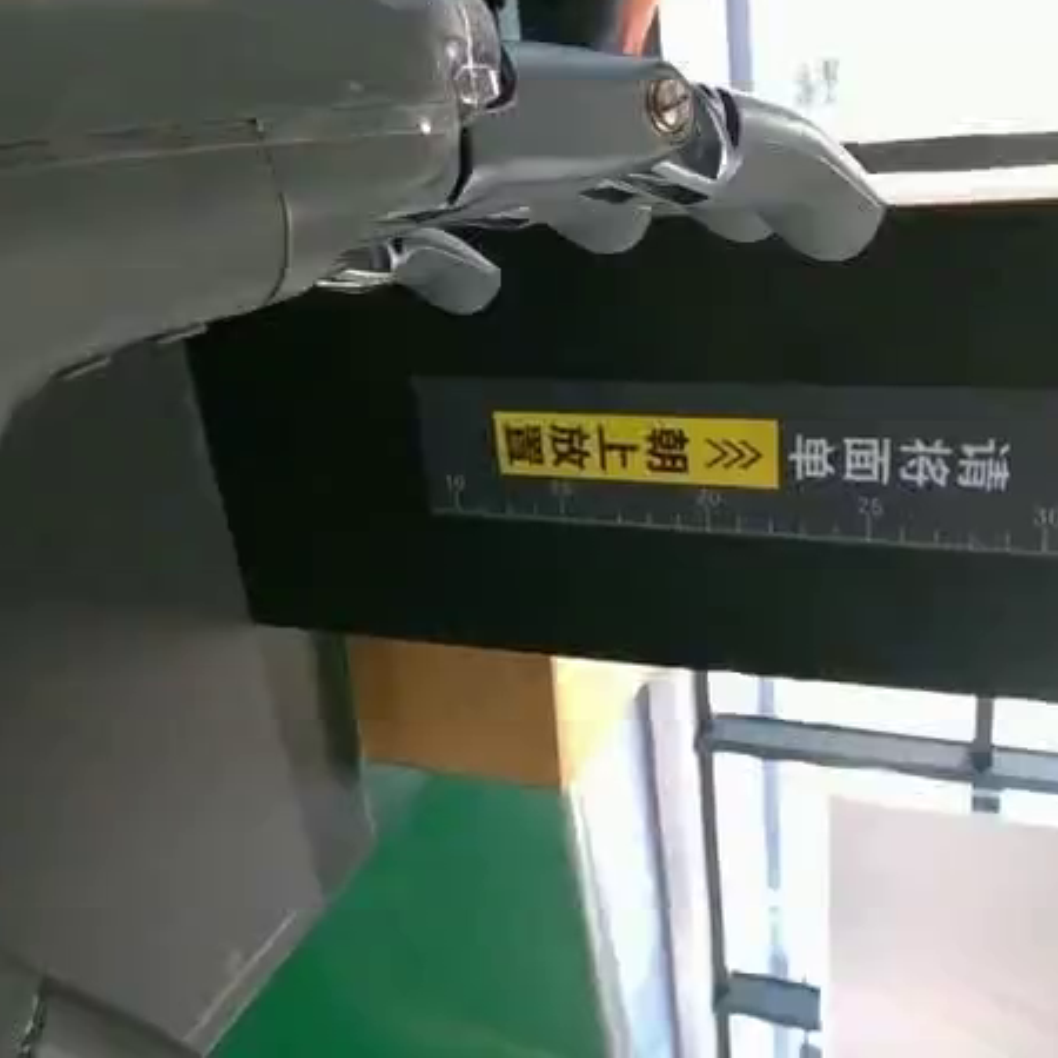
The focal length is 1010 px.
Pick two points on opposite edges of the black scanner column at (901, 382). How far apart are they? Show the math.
True span ≈ 12.3 cm
Endpoints: (901, 210), (901, 682)
Apparent span = 682 − 210 = 472 px
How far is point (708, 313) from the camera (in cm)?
25.5
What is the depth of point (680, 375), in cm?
26.4
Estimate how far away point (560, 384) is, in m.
0.277
